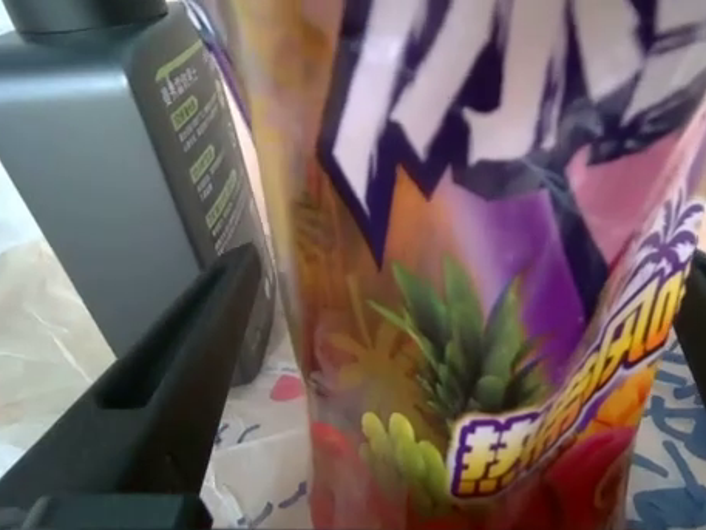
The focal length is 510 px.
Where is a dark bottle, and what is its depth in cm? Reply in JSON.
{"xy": [93, 85], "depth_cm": 10.6}
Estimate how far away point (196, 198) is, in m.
0.13
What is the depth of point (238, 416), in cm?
15.0
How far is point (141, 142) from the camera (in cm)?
11.4
